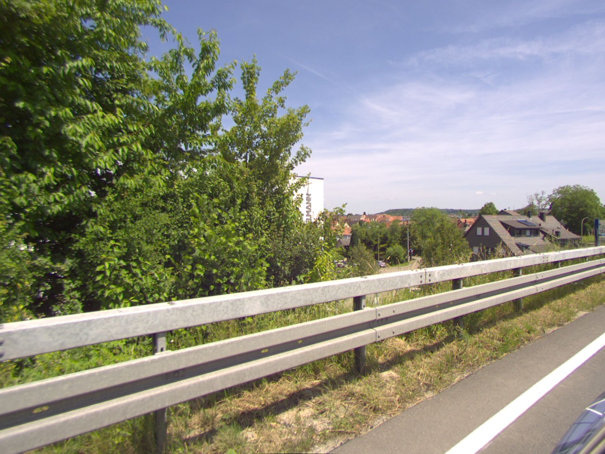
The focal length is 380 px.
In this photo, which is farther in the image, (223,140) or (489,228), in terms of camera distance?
(489,228)

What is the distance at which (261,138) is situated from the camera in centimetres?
765

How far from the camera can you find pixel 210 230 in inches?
246

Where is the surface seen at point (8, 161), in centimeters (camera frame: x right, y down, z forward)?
(-374, -80, 470)

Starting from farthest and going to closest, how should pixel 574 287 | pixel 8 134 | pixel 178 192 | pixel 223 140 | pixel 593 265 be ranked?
pixel 593 265
pixel 574 287
pixel 223 140
pixel 178 192
pixel 8 134

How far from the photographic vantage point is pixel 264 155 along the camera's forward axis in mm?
7745

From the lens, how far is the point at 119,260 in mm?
5401

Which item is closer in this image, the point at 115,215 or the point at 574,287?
the point at 115,215

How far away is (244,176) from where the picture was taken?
7459 millimetres

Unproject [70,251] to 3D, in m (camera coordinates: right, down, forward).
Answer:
(-3.36, 0.34, 5.38)

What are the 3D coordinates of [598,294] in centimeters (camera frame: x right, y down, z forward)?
(586, 129, 755)

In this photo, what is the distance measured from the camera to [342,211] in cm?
787

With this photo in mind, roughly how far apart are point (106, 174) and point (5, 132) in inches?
65.2

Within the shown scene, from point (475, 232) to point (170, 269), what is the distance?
6163 centimetres

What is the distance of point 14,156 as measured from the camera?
4786mm

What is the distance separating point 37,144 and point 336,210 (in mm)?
5201

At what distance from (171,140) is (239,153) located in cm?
155

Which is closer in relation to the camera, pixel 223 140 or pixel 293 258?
pixel 223 140

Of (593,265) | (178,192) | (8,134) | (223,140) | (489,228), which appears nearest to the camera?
(8,134)

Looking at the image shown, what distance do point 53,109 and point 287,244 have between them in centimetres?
456

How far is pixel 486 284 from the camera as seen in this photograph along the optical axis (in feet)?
20.3

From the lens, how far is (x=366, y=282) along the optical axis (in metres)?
39.6

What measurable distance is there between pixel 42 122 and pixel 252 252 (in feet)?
11.8
